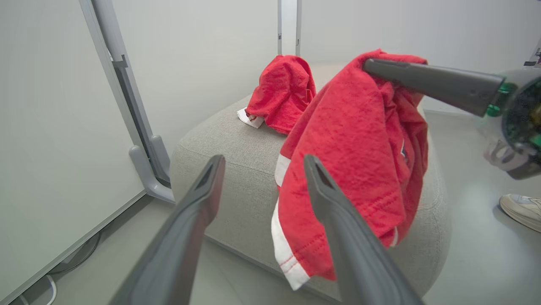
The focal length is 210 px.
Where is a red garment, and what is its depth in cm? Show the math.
Location: (284, 92)
Edge pixels: (267, 125), (301, 58)
Apparent span = √((301 - 267)² + (125 - 58)²) = 75 px
Physical span ≈ 14.9 cm
Distance from the camera = focal length × physical span / apparent span = 210 × 14.9 / 75 = 41.7 cm
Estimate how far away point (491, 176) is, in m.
0.835
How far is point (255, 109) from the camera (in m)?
0.407
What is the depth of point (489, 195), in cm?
74.9
